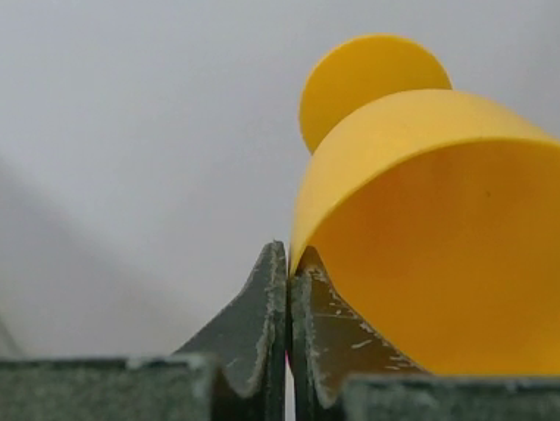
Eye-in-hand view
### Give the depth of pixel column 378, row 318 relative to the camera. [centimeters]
Roughly 18.0 centimeters from the viewpoint.

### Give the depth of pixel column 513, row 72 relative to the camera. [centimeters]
Roughly 58.0 centimeters from the viewpoint.

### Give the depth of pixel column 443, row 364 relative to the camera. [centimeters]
Roughly 16.9 centimeters from the viewpoint.

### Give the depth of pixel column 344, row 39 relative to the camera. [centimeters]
Roughly 58.4 centimeters from the viewpoint.

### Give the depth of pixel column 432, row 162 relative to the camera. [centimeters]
Roughly 18.8 centimeters from the viewpoint.

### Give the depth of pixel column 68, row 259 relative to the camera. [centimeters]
Roughly 68.4 centimeters from the viewpoint.

